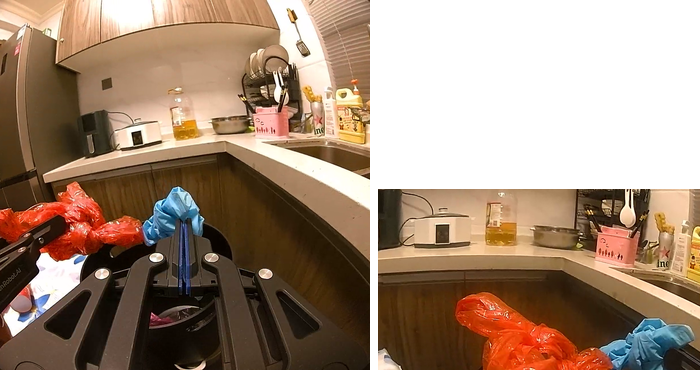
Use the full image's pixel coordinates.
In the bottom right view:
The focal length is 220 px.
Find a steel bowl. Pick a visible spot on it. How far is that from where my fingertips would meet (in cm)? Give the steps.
Where the fingertips would meet: pixel (520, 365), depth ≈ 13.1 cm
Steel bowl: pixel (556, 236), depth ≈ 106.1 cm
Ahead = object depth − fingertip depth = 106.1 − 13.1 = 93.0 cm
Right of the fingertips ≈ 17.7 cm
Down from the fingertips ≈ -39.7 cm
Straight-line distance = √(ahead² + right² + down²) = √(93.0² + 17.7² + (-39.7)²) = 102.7 cm
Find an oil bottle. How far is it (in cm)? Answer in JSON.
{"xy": [501, 214], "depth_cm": 96.9}
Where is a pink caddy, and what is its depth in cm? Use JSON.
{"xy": [617, 248], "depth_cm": 71.0}
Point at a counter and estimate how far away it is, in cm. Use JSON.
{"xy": [451, 256], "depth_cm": 65.6}
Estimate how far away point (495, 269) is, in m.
0.71
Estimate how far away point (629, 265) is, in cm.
71.0
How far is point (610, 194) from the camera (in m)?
0.96
